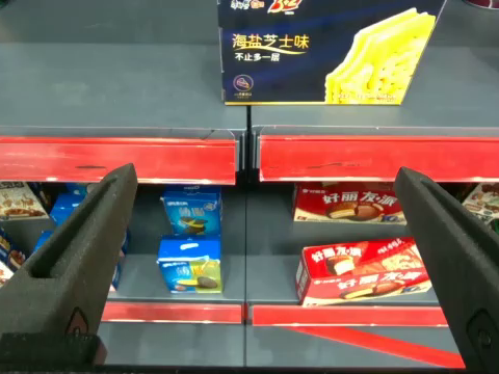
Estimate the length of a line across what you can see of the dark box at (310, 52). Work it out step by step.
Physical size ≈ 14.9 cm
Edges: (220, 52), (422, 52)
Size in the image = 422 - 220 = 202 px
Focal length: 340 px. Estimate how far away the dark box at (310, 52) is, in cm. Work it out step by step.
Depth = focal length * physical size / size in the image = 340 * 14.9 / 202 = 25.1 cm
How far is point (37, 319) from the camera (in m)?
0.07
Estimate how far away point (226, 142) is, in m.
0.27
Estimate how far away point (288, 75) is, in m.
0.27
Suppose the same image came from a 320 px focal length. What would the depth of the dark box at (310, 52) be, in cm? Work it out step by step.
Depth = focal length * physical size / size in the image = 320 * 14.9 / 202 = 23.6 cm
